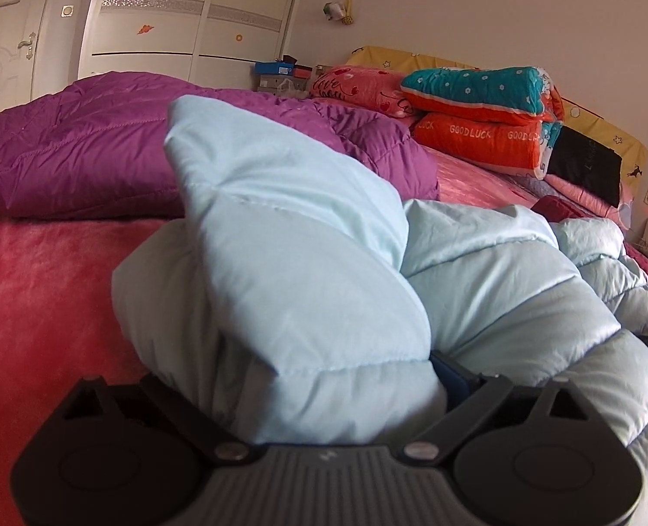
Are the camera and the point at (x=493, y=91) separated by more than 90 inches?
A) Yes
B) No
B

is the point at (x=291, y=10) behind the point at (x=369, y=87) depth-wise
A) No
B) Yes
B

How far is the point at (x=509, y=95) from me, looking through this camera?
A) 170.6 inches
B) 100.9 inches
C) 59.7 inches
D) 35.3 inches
D

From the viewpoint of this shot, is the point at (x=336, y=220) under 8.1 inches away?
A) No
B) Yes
B

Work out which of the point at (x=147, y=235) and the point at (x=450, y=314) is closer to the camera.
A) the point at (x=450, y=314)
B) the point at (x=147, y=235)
A

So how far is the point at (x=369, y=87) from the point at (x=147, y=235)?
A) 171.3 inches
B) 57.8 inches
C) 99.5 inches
B

